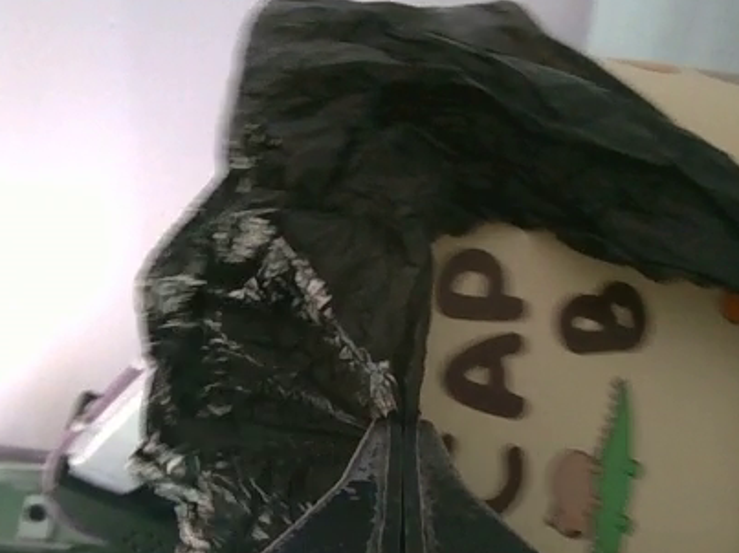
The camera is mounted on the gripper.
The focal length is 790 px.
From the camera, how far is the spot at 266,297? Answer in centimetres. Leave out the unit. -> 15.6
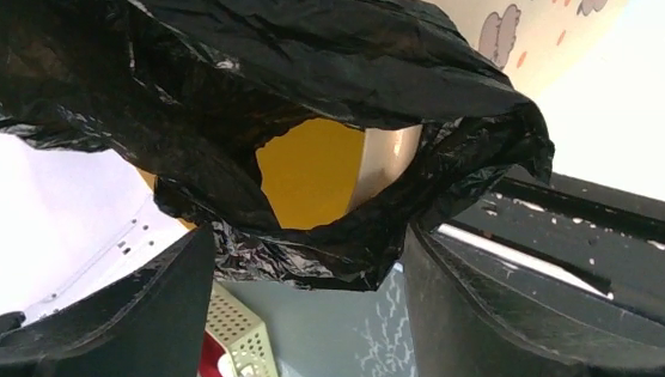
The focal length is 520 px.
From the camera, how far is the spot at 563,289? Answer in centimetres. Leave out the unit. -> 41.4
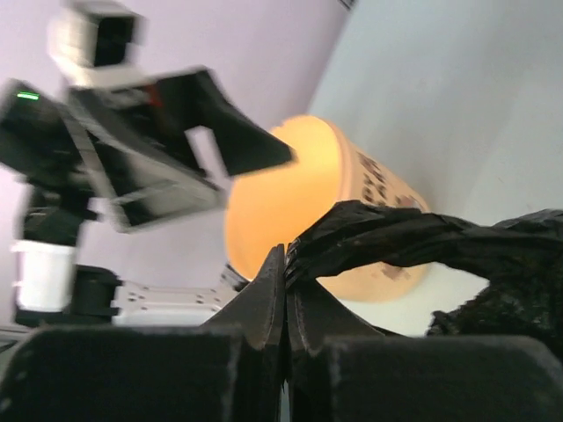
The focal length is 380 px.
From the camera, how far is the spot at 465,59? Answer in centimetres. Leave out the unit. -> 64.2
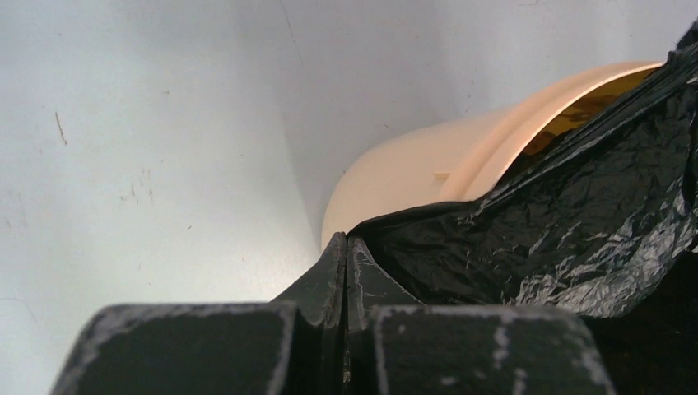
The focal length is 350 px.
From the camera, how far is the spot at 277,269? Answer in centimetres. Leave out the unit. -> 34.4
